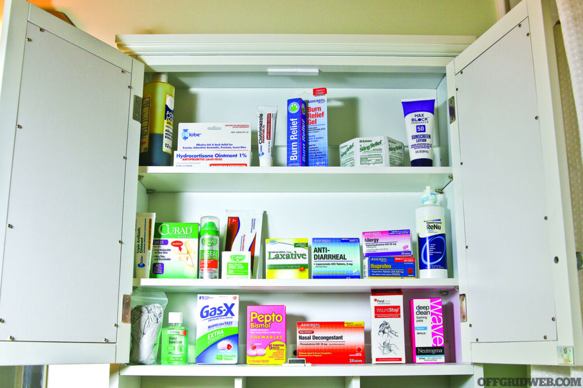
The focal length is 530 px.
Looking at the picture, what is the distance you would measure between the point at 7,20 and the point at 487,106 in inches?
43.2

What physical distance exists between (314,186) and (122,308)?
0.61m

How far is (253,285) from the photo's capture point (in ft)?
4.43

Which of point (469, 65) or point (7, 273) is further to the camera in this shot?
point (469, 65)

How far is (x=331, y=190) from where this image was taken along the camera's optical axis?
5.18ft

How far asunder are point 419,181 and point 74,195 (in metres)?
0.90

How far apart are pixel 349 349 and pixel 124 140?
2.57ft

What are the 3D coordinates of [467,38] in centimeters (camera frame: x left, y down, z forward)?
(-48, -43, 147)

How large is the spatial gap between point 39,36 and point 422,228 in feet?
3.42

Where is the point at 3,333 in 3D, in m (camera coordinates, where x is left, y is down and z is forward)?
(0.57, 0.28, 1.06)

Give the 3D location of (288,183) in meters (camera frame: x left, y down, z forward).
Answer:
(0.01, -0.03, 1.49)

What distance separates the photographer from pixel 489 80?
1261 mm

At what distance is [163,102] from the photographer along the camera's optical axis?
4.87ft

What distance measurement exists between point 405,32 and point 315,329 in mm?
924

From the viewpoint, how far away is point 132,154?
1367mm

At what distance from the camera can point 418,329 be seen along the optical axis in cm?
137

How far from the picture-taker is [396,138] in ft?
5.31

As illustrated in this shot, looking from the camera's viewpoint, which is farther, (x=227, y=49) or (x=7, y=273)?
(x=227, y=49)

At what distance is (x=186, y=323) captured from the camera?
1517mm

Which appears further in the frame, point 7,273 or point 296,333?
point 296,333

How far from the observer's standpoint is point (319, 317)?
151 cm
